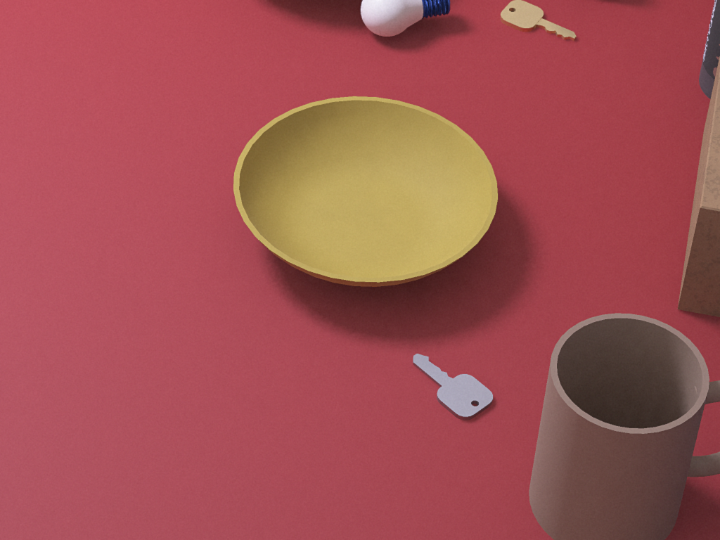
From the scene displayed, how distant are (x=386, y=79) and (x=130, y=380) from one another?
0.266 meters

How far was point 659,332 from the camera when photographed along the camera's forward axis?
1087mm

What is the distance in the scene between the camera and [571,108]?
1324 mm

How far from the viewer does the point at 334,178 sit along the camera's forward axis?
126.9 cm

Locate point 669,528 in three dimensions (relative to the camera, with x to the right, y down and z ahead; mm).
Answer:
(147, 123, 1112)

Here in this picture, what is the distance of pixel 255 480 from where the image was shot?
1128 mm

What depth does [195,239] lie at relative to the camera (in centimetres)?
123.8

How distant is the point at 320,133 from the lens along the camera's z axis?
50.12 inches

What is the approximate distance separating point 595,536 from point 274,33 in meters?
0.402

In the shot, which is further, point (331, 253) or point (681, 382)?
point (331, 253)

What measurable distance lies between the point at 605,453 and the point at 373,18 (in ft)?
1.247

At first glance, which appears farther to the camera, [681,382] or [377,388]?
[377,388]

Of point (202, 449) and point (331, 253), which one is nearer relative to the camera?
point (202, 449)

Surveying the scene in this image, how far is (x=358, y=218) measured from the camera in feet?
4.098

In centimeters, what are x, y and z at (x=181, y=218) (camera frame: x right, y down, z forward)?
(-9.5, -2.8, 124.8)

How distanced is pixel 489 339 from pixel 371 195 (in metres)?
0.115

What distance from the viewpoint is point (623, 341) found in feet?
3.604
